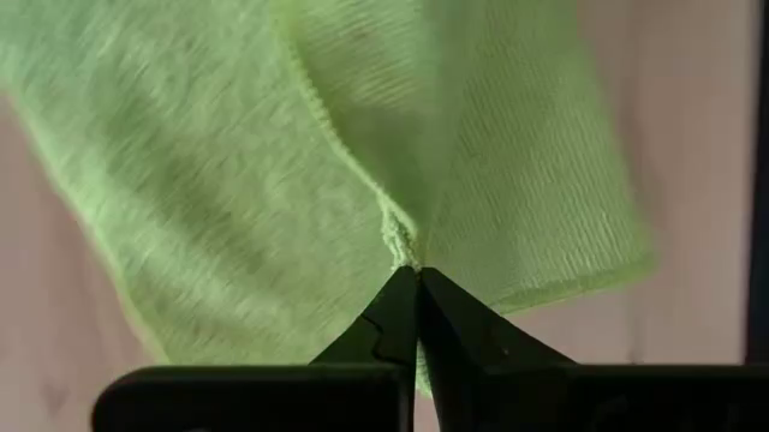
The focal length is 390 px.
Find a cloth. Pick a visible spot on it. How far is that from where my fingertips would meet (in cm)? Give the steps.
Where the fingertips would meet: at (423, 287), depth ≈ 11.0 cm
Cloth: at (294, 144), depth ≈ 13.2 cm
Ahead = object depth − fingertip depth = 13.2 − 11.0 = 2.2 cm
Right of the fingertips ≈ -4.1 cm
Down from the fingertips ≈ -4.5 cm
Straight-line distance = √(ahead² + right² + down²) = √(2.2² + (-4.1)² + (-4.5)²) = 6.5 cm
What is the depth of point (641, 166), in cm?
15.0
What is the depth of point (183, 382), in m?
0.034
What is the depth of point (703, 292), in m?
0.159
